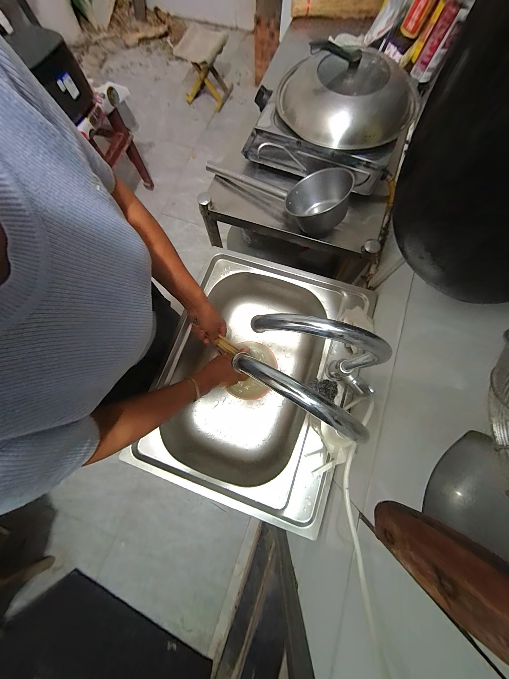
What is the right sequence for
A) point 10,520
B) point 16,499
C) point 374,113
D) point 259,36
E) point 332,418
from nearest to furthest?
point 332,418 < point 16,499 < point 374,113 < point 10,520 < point 259,36

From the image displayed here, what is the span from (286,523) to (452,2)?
4.024 ft

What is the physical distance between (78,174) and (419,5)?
1.098 meters

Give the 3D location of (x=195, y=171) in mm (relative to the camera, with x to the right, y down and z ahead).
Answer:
(-421, -1200, 1593)

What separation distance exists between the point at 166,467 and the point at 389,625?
1.315 ft

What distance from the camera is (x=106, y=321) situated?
9.80 inches

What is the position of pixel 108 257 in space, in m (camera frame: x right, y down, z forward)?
(-0.163, -0.092, 0.250)

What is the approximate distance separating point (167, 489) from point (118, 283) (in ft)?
3.757

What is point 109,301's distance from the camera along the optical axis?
252 millimetres

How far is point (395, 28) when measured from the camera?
0.679 metres

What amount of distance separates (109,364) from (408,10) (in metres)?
1.179

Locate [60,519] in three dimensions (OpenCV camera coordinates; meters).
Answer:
(-0.953, 0.882, 1.098)

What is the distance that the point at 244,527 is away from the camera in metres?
1.037

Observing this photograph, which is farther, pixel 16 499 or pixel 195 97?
pixel 195 97

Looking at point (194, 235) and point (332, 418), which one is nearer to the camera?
point (332, 418)

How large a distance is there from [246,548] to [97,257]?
1331mm

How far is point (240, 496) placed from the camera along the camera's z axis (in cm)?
44.8

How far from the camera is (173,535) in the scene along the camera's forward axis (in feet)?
3.452

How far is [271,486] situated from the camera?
45.6 centimetres

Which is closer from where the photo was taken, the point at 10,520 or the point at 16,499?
the point at 16,499

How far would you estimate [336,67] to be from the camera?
0.488 metres

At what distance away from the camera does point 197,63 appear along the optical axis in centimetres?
150.7

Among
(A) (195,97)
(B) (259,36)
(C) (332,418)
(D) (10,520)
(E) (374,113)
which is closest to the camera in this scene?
(C) (332,418)
